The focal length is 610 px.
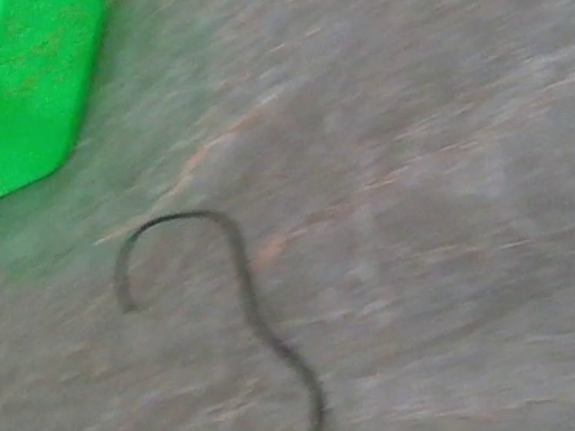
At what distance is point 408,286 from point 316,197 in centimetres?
8.1

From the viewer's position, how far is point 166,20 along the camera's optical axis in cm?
51.9

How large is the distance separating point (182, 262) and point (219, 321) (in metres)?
0.059

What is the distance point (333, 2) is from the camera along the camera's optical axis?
0.377 metres

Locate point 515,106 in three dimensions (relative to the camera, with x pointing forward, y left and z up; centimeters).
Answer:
(26.1, -10.0, 4.8)

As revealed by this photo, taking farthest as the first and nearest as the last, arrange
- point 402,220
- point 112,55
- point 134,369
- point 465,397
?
point 112,55
point 134,369
point 402,220
point 465,397

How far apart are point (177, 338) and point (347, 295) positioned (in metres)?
0.126

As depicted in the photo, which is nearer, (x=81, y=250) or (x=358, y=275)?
(x=358, y=275)

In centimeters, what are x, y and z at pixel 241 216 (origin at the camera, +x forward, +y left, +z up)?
(36.2, 2.7, -0.1)

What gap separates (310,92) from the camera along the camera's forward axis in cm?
36.0

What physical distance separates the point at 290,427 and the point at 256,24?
27.3cm

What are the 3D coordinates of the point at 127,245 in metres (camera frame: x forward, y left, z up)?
(0.436, 0.111, -0.022)

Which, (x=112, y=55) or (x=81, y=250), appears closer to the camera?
(x=81, y=250)

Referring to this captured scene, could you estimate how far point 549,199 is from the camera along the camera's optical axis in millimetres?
234

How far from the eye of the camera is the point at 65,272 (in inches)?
19.04

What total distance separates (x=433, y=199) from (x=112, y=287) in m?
0.251

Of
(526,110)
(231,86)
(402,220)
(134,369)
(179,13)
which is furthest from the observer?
(179,13)

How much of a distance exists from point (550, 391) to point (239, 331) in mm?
171

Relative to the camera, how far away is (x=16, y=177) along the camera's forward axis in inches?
21.80

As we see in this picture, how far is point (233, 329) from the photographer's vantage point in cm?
33.2

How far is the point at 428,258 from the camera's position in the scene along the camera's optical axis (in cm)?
26.3

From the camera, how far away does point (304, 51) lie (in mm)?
378

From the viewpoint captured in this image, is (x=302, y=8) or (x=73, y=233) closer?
(x=302, y=8)
